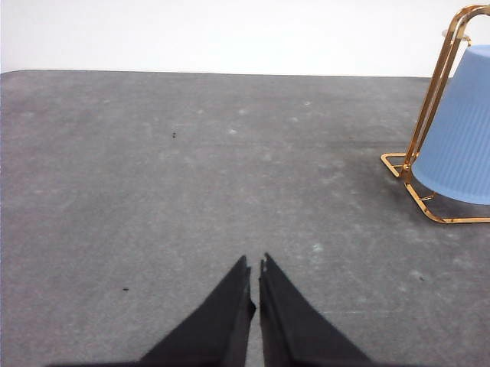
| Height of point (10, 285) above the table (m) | 0.000 |
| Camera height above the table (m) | 0.205 |
